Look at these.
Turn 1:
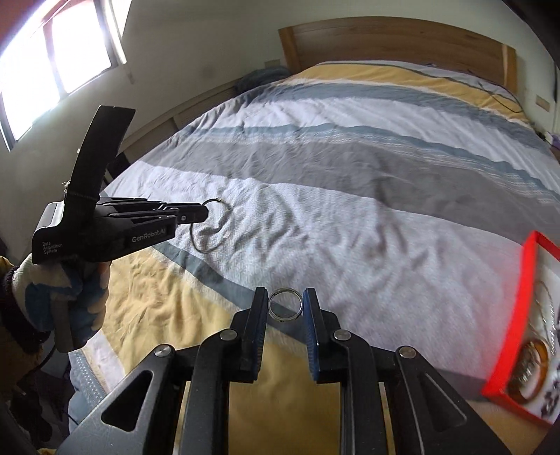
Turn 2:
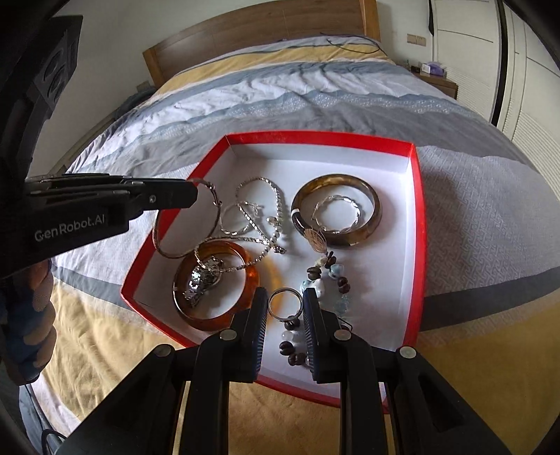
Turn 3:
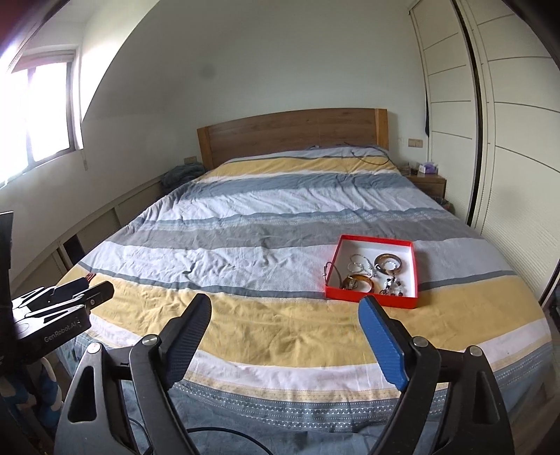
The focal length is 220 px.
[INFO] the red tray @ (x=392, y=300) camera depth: 0.394 m
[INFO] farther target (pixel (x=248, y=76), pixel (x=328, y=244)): pixel (x=248, y=76)
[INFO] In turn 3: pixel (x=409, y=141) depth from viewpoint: 1.729 m
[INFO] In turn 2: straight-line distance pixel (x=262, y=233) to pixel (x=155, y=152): 0.348 m
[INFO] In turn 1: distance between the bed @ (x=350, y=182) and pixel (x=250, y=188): 0.165 m
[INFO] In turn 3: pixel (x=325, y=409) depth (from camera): 0.243 m
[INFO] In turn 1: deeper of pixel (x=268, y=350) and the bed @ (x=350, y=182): the bed @ (x=350, y=182)
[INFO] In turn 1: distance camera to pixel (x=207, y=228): 0.318 m
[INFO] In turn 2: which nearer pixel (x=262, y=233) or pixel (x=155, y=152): pixel (x=262, y=233)
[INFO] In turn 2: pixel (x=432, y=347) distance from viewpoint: 0.101 m
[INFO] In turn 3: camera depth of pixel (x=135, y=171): 1.596 m
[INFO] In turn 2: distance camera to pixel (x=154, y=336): 0.143 m
